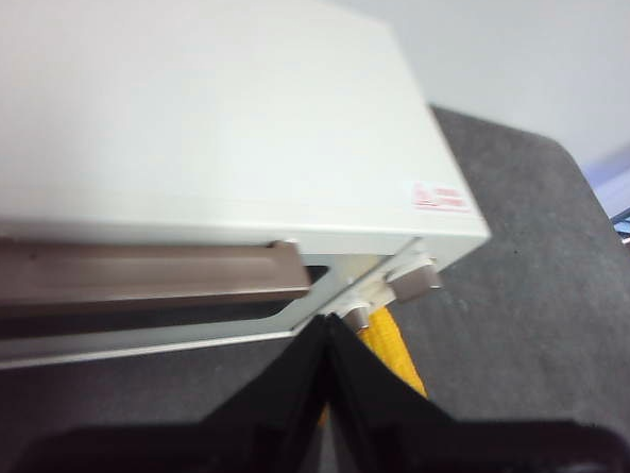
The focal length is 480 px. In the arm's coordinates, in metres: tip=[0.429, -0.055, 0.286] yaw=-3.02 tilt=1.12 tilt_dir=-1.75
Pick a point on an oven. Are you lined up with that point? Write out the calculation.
Oven: at (210, 136)
Going straight down, the gripper lands at: (236, 418)
Gap right in the picture: about -0.029 m
Gap up in the picture: about 0.124 m
Picture right, in the arm's axes = (cos(yaw), sin(yaw)) = (cos(-3.02), sin(-3.02)) = (-0.993, -0.121)
Picture up, in the arm's axes = (-sin(yaw), cos(yaw)) = (0.121, -0.993)
Move = gap right * picture right + gap up * picture up = -0.029 * (-0.993, -0.121) + 0.124 * (0.121, -0.993) = (0.044, -0.120) m
Target = tip + move = (0.429, -0.055) + (0.044, -0.120) = (0.473, -0.175) m
Length of the move = sqrt(0.044^2 + (-0.120)^2) = 0.128 m
Lined up (within 0.02 m)? 0.128 >= 0.02, so no
